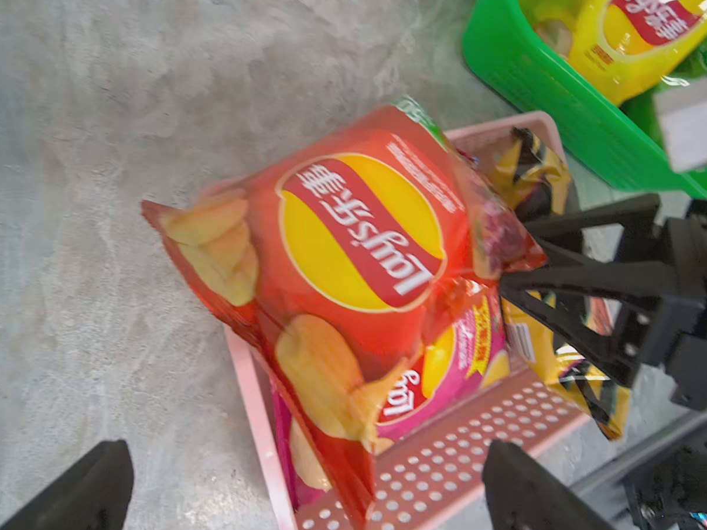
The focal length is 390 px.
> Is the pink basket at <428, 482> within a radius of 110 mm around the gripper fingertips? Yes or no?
No
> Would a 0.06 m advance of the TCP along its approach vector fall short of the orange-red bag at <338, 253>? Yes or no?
Yes
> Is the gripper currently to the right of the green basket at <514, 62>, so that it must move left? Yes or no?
No
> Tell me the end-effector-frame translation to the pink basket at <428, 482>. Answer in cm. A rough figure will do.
9 to the right / 20 down / 12 forward
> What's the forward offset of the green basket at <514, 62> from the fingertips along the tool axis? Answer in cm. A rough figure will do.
36
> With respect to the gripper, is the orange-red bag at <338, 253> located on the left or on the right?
right
